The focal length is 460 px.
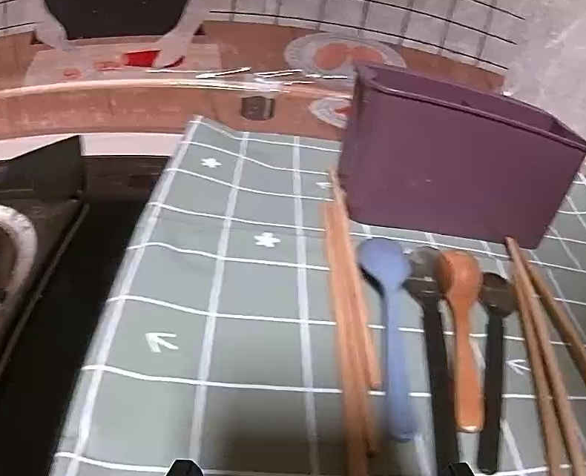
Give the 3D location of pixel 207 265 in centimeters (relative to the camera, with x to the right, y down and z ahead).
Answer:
(-5.1, 1.6, 27.0)

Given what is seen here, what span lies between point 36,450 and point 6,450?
1.5cm

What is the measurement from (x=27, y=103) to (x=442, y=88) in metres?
0.406

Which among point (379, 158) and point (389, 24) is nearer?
point (379, 158)

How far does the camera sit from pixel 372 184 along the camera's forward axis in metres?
0.323

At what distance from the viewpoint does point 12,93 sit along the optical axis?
41.3 cm

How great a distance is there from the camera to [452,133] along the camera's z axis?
11.67 inches

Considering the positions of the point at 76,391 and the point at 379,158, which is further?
the point at 379,158

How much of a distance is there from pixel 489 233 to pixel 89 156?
13.70 inches

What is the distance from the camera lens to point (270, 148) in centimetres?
42.9

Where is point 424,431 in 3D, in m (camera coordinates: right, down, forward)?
(0.061, 0.087, 0.190)

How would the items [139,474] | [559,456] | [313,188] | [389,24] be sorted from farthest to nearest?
[389,24], [313,188], [559,456], [139,474]

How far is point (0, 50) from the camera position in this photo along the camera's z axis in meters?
0.392

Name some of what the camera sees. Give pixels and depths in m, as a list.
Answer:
- brown wooden spoon (466,337): 0.240 m
- green checked mat (259,322): 0.238 m
- blue spoon (392,330): 0.235 m
- purple bin (455,167): 0.312 m

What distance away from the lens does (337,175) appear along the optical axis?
0.386 metres

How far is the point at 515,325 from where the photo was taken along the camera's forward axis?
0.875ft

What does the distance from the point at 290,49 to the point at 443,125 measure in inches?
7.83

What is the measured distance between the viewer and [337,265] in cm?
28.1
